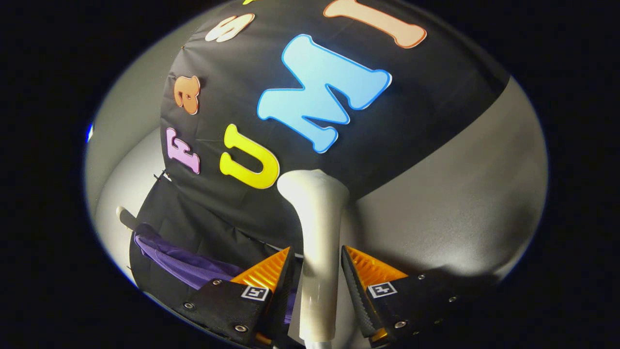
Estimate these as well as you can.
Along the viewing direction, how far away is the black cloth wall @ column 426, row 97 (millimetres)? 297
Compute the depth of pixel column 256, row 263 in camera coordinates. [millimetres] 918
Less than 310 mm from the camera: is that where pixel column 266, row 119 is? Nope
